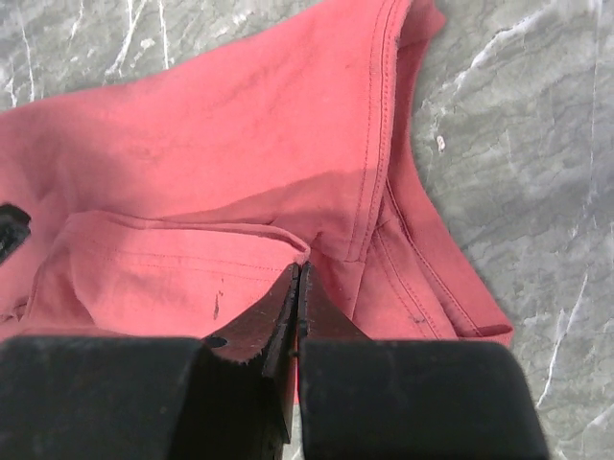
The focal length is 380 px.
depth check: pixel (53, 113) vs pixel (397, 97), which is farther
Farther: pixel (53, 113)

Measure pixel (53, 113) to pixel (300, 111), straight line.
roughly 14.7 cm

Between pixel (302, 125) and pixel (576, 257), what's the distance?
Straight line: 15.5 cm.

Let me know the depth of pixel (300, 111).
I'd say 19.1 cm.

